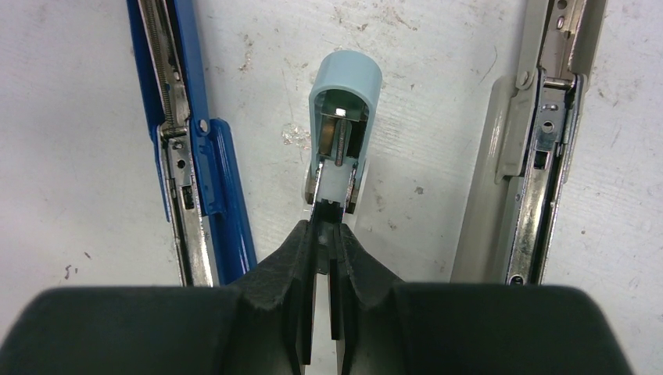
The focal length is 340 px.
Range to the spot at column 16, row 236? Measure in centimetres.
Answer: 19 cm.
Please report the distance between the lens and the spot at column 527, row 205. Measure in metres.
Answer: 0.14 m.
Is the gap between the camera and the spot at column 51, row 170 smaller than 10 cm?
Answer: No.
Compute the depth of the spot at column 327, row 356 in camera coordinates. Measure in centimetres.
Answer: 18 cm.
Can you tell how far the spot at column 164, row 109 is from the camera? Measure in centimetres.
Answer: 16 cm.
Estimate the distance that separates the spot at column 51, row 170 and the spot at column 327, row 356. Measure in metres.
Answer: 0.19 m.
